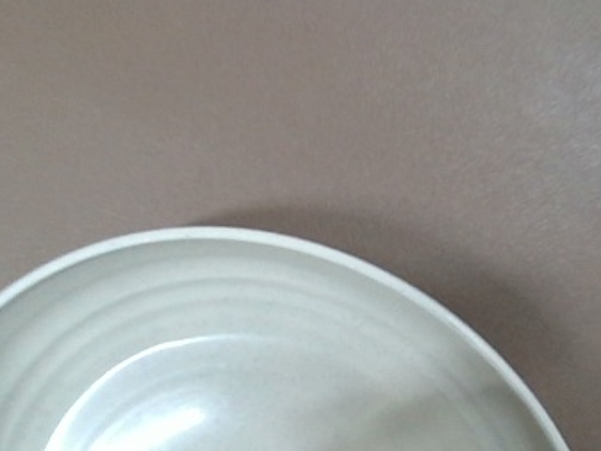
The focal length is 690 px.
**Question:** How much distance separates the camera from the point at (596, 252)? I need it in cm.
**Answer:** 18.1 centimeters

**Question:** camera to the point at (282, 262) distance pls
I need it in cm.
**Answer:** 19.7 centimeters

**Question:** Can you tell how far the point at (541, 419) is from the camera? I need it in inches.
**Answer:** 7.1 inches

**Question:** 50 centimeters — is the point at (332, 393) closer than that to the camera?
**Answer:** yep

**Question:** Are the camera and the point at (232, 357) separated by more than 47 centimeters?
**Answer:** nope

